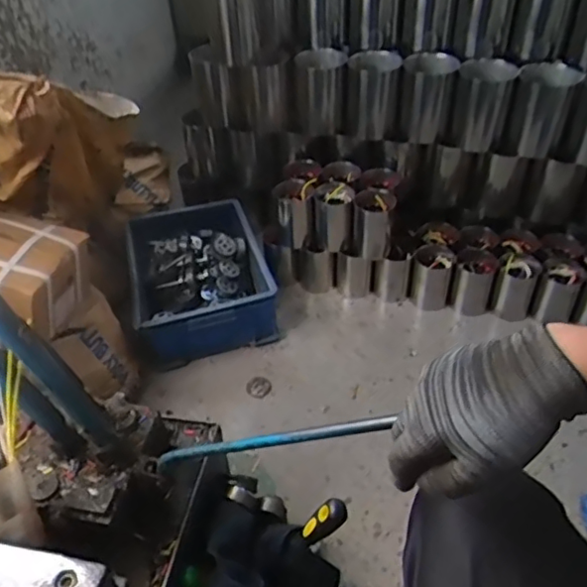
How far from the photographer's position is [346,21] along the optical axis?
1.25m

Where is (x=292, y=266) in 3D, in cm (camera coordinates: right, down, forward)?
(-0.3, -6.4, 135.9)

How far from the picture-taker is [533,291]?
1.24 m

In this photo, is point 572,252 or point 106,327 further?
point 572,252

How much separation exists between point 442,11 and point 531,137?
0.31m

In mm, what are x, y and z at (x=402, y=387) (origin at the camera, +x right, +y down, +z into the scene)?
(219, 189, 1172)

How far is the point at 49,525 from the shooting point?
0.65 metres

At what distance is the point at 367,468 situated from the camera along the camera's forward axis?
3.380ft

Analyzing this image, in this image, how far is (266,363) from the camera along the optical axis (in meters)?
1.23

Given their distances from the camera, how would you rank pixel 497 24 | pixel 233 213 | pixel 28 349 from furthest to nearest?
pixel 233 213 → pixel 497 24 → pixel 28 349

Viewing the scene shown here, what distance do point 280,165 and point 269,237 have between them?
0.22 m

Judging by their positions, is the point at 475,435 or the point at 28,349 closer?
the point at 475,435

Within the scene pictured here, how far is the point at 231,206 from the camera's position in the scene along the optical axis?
56.06 inches

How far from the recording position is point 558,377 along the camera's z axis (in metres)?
0.36

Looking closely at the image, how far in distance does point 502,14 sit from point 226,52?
1.840ft

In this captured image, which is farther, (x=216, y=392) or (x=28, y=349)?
(x=216, y=392)

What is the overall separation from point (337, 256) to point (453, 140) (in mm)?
347

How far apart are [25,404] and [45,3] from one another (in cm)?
134.7

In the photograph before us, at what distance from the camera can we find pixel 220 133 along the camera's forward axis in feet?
4.59

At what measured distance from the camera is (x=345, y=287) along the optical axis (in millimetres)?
1357

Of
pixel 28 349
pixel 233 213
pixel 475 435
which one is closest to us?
pixel 475 435

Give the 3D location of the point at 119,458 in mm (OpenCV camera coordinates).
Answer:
(-208, 197, 694)

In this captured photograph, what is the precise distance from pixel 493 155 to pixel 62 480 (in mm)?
1020
